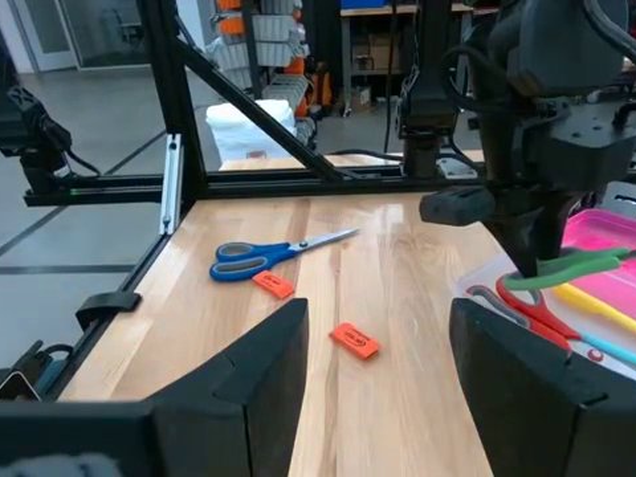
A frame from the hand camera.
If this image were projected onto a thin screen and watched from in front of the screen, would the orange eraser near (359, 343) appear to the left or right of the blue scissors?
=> right
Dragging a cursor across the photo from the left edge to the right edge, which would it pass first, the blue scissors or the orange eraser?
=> the blue scissors
